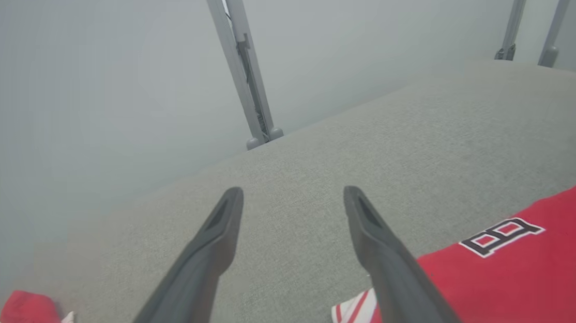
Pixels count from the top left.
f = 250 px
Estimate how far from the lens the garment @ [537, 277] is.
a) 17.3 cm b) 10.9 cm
a
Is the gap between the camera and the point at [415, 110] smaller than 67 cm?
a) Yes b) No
a
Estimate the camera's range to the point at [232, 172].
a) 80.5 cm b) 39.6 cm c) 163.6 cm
b
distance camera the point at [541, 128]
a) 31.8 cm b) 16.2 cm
a
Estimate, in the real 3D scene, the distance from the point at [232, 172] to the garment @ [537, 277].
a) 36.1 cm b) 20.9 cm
a
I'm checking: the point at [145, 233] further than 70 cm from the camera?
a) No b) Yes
a
